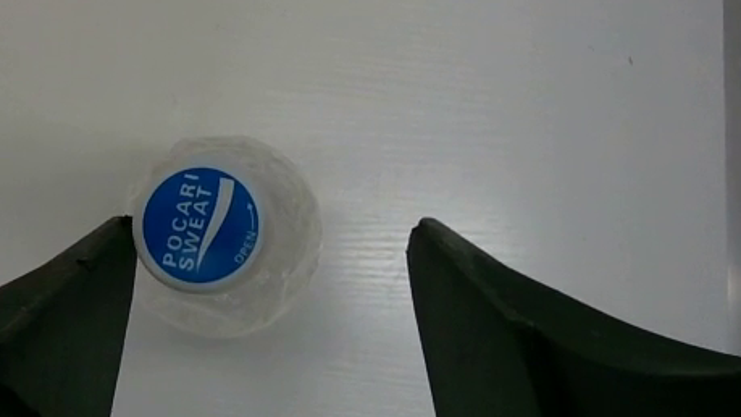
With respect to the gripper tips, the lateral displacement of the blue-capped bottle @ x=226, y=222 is 0.9 centimetres to the left.
